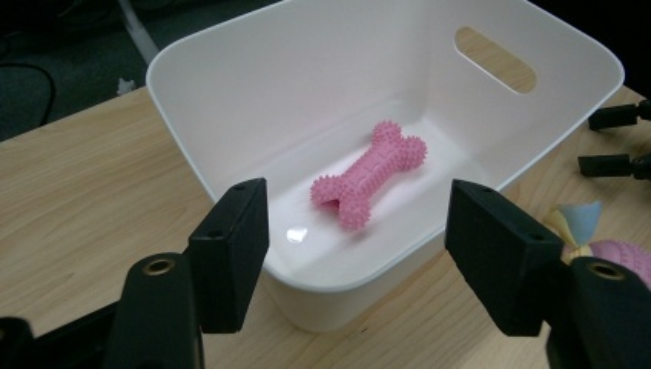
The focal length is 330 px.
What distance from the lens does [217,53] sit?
0.224 meters

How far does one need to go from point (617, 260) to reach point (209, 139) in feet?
1.045

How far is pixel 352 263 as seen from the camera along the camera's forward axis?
28.1 centimetres

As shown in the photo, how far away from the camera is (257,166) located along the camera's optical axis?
1.049 ft

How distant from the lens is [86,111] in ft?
1.175

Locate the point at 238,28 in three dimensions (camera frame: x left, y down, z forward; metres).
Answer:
(0.059, -0.105, 0.223)

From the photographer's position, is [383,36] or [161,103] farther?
[383,36]

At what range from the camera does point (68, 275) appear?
26.5cm

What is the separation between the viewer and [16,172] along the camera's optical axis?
0.312m

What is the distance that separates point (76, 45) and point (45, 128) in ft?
4.691

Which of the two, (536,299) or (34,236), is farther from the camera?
(34,236)

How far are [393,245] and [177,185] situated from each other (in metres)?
0.208

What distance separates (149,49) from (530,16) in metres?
1.511

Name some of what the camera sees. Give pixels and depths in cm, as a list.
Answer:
- ball toy (613, 249): 25.0 cm
- bone (369, 174): 29.5 cm

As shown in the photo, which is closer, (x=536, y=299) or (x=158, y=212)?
(x=536, y=299)

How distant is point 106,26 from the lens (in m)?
1.496

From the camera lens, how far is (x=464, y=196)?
0.093 metres

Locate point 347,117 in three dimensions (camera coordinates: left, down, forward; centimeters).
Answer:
(-2.4, -7.2, 36.0)
